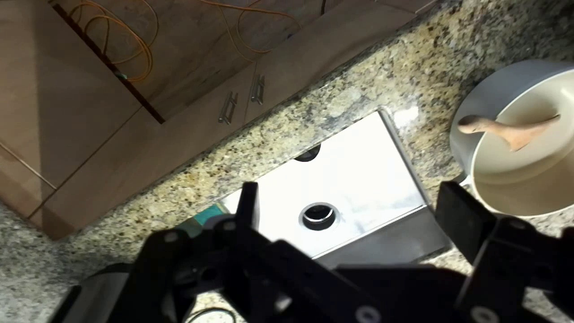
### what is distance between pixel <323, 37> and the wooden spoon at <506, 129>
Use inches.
20.3 inches

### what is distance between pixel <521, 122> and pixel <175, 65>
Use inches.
47.3 inches

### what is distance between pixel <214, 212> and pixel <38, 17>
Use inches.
34.3 inches

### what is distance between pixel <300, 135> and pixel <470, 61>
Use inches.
11.6 inches

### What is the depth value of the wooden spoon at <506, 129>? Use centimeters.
45.0 centimeters

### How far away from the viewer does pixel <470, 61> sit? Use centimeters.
51.9 centimeters

